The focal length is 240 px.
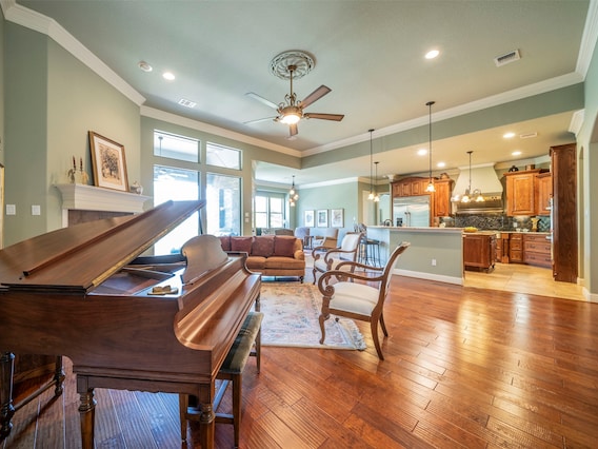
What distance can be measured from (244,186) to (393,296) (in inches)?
162

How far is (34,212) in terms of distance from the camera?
8.25 ft

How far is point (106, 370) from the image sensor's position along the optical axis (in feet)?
3.00

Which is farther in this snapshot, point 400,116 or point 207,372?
point 400,116

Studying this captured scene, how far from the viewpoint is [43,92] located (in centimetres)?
254

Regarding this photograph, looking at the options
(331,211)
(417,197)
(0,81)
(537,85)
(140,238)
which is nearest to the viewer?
(140,238)

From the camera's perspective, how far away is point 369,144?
235 inches

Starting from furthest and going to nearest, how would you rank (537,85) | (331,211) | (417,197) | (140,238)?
(331,211) > (417,197) > (537,85) > (140,238)

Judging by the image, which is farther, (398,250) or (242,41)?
(242,41)

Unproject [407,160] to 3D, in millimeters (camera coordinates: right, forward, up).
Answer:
(2841, 6633, 1688)

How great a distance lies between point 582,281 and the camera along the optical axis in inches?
177

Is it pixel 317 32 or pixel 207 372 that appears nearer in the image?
pixel 207 372

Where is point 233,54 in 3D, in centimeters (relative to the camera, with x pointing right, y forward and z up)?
(-86, 305, 217)

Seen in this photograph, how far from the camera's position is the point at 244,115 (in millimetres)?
4822

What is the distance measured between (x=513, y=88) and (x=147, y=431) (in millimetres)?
6013

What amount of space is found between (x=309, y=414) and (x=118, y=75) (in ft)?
15.8

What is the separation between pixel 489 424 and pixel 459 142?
16.8 ft

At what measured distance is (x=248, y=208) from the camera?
19.9 ft

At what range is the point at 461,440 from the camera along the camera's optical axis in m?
1.44

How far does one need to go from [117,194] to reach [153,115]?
1971 mm

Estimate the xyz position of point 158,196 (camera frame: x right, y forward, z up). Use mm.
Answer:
(-2869, 4738, 566)

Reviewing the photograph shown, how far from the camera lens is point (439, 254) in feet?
16.6

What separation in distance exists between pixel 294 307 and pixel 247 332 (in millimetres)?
1932
